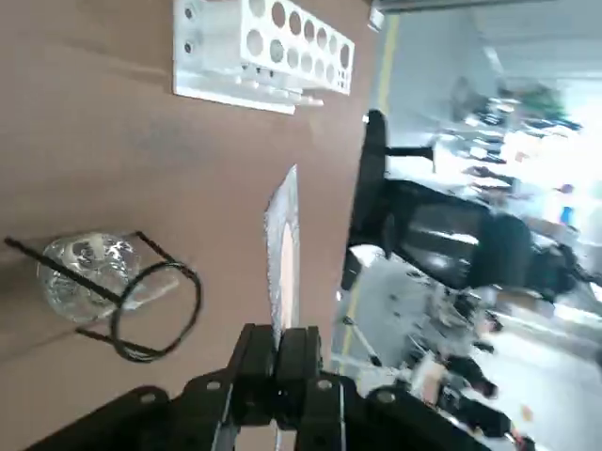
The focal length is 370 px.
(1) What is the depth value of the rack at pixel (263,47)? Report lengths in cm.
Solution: Around 34.6 centimeters.
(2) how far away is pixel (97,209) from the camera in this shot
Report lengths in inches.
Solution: I'd say 13.6 inches.
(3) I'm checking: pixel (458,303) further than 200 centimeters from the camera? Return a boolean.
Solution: True
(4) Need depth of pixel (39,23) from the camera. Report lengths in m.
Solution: Looks like 0.277 meters.
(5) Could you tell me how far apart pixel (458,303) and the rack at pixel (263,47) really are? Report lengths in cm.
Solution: Around 535.1 centimeters.
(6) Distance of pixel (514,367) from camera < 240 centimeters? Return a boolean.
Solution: False
